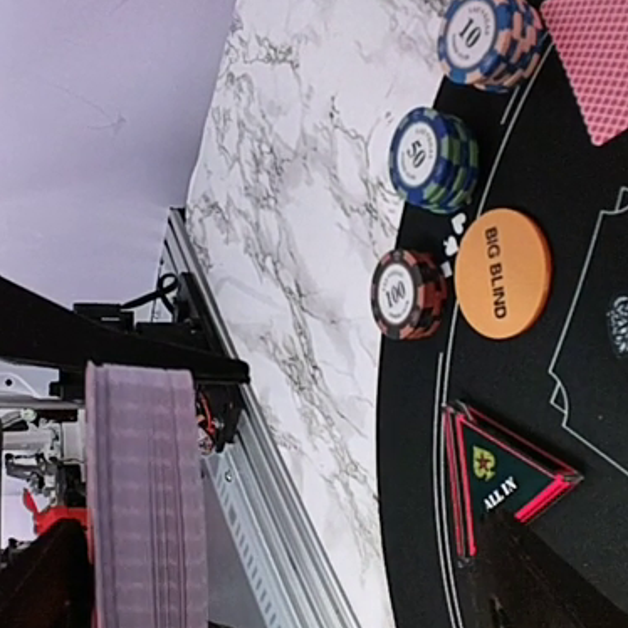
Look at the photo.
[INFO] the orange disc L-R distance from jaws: Right 8.3 cm
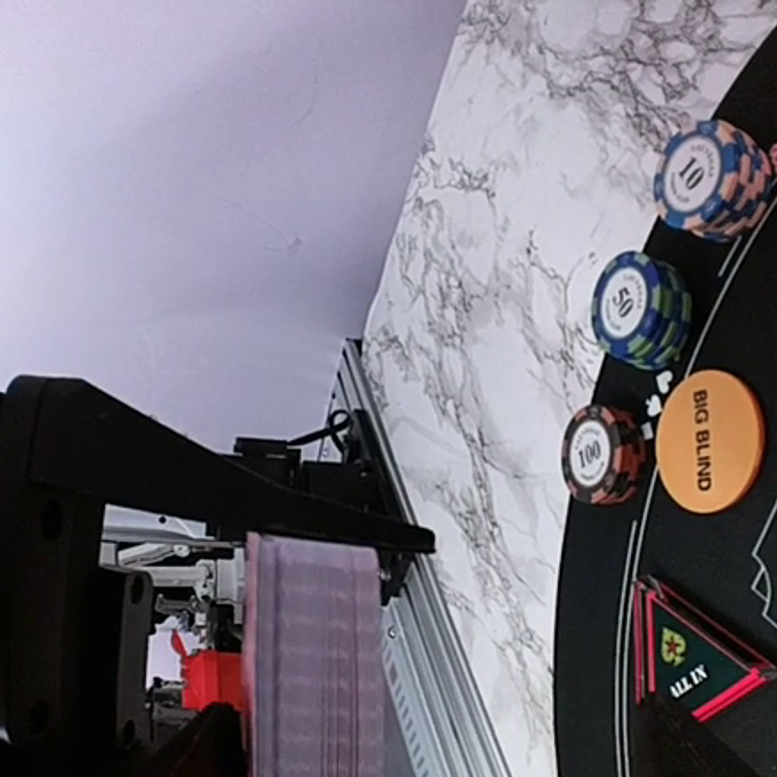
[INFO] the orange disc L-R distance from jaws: Right 9.3 cm
